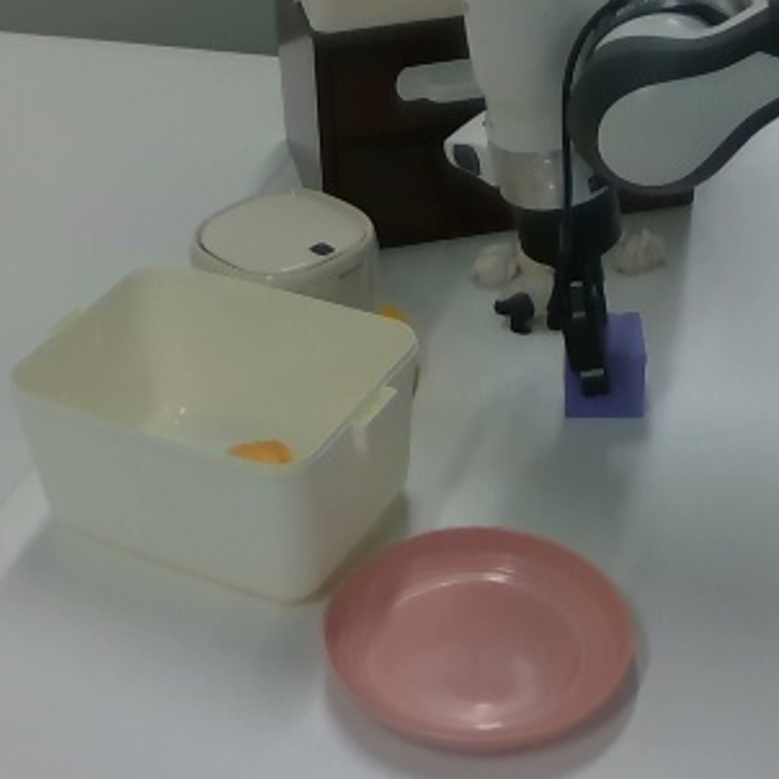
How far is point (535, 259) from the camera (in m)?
1.12
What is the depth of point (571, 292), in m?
1.12
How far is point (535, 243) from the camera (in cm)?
111.2
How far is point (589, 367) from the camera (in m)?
1.14
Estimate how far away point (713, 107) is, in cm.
90.4
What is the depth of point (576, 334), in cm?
111.4
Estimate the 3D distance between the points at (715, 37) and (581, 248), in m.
0.23
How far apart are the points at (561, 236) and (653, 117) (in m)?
0.19
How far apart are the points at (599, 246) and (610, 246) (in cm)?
1.0
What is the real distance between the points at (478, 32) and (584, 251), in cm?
18.3
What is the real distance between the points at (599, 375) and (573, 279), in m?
0.09
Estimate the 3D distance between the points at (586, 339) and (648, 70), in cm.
25.5
